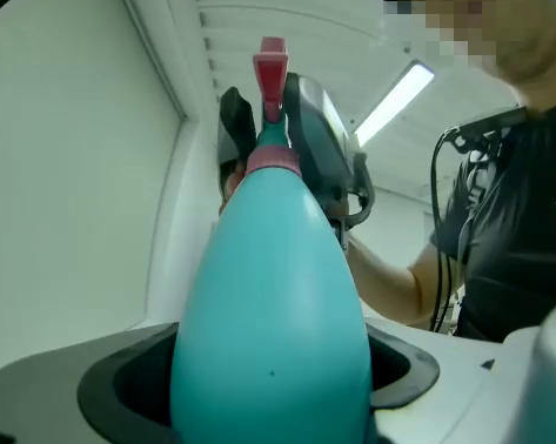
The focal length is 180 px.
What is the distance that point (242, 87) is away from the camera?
1.68m

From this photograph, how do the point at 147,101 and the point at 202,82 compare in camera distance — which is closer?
the point at 147,101

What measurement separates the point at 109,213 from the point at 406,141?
3.08 m

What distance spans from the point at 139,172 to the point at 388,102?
80.85 inches

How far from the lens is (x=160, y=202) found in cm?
156.4

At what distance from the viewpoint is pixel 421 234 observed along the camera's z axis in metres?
3.01

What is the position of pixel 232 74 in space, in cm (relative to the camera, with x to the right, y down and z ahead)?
(-43.3, -152.1, 151.1)

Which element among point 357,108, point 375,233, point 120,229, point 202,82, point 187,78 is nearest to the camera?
point 120,229

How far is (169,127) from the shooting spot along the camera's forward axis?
59.37 inches

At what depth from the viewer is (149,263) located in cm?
145.4

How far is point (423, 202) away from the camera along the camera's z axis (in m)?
3.10

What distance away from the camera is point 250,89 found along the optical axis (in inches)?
67.27

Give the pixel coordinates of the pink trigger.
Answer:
[269,61]

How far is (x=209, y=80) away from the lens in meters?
1.53

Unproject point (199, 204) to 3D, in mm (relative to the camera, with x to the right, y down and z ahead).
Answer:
(-1045, -238, 2235)

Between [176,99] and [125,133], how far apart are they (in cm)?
79.4

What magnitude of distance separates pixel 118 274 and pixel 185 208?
3.230ft

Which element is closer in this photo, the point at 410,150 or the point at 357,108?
the point at 357,108
